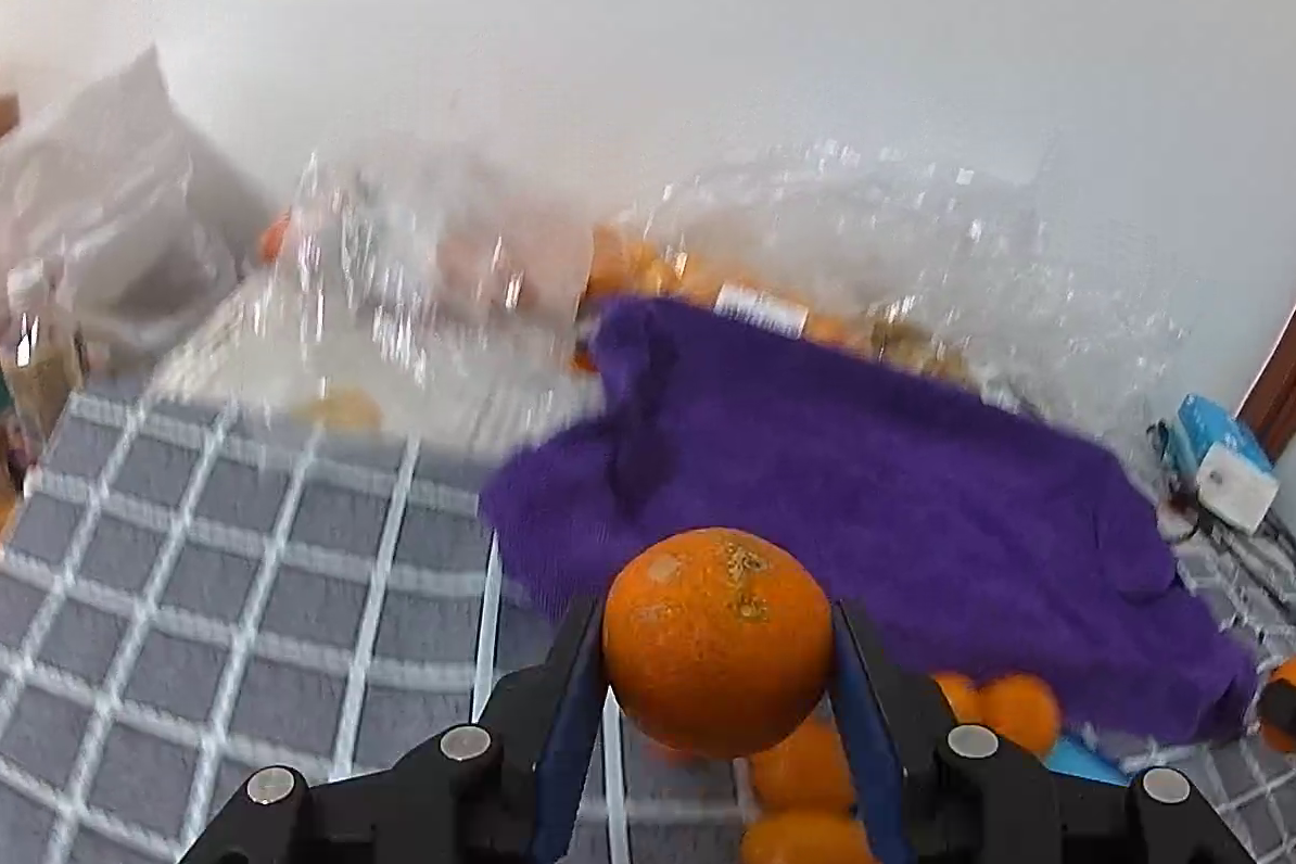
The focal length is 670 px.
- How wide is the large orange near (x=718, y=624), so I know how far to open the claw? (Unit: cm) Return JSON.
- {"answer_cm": 3.7}
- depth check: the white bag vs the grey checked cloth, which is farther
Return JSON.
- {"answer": "white bag"}
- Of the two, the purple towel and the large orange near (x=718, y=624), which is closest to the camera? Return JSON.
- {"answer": "large orange"}
